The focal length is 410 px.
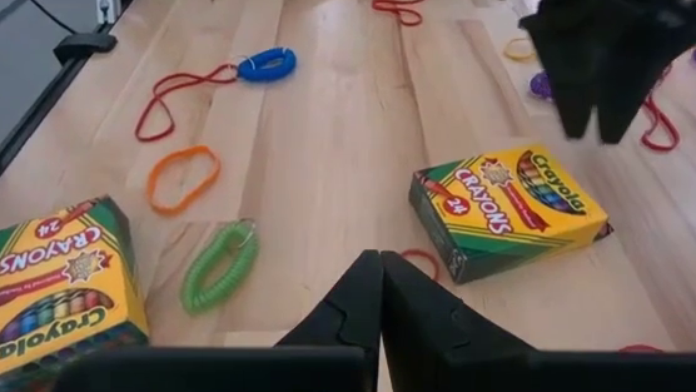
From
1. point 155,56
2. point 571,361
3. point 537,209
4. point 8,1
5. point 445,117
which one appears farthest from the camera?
point 8,1

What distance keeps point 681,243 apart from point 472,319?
0.270 m

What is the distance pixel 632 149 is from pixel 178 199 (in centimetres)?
34.7

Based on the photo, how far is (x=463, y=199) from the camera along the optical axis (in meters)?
0.248

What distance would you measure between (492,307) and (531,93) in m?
0.221

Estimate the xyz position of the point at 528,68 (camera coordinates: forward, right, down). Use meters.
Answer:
(0.391, 0.175, -0.124)

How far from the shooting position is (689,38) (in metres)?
0.237

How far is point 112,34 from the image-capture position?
457mm

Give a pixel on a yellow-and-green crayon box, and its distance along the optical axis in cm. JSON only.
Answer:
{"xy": [510, 207], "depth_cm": 24.5}

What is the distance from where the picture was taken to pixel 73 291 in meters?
0.216

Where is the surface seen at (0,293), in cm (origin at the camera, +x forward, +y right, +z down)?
(21.5, -18.6, 5.2)

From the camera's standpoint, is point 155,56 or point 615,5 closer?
point 615,5

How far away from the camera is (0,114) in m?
0.366

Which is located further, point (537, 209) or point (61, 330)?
point (537, 209)

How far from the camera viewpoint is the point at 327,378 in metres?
0.035

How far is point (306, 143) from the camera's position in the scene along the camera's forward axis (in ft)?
1.076

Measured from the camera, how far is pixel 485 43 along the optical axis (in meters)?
0.424

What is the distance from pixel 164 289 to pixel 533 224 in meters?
0.223
